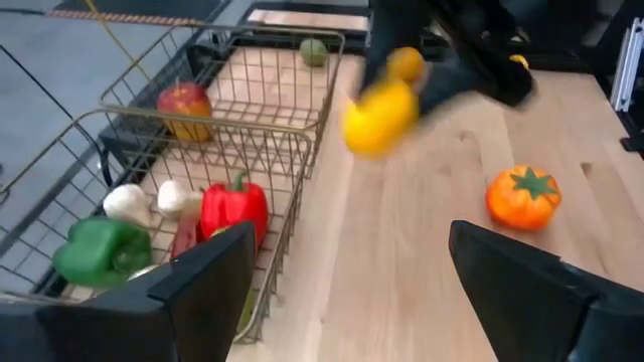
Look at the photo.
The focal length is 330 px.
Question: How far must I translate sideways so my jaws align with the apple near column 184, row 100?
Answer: 21.0 cm left

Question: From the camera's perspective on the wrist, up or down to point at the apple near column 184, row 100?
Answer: up

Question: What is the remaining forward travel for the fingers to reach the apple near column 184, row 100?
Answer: about 37.7 cm

